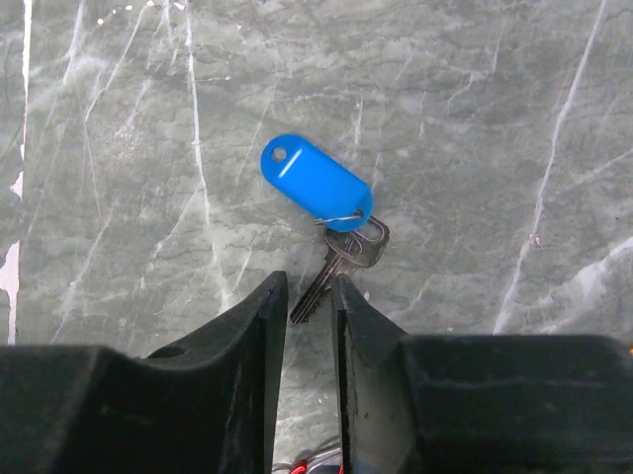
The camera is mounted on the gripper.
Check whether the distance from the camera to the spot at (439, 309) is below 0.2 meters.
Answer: Yes.
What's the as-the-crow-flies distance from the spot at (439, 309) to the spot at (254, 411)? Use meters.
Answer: It comes to 0.087 meters.
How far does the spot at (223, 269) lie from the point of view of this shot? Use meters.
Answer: The camera is 0.156 meters from the spot at (223, 269).
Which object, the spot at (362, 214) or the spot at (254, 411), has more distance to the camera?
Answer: The spot at (362, 214), I'd say.
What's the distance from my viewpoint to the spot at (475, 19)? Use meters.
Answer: It's about 0.149 meters away.
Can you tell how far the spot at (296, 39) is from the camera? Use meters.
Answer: That's 0.153 meters.
